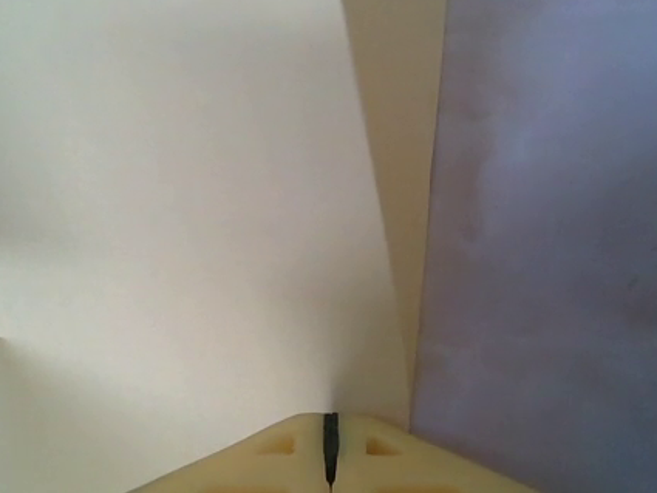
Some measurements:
**Question:** Which would the camera see as farther away: the spot at (328, 88) or the spot at (147, 155)?
**Answer:** spot at (147, 155)

**Question:** What's the distance from my viewpoint to the spot at (599, 203) in centimetres? Number only.
**Answer:** 7.3

**Question:** The spot at (543, 27) and the spot at (158, 22): which is further from the camera?
**Answer:** spot at (158, 22)

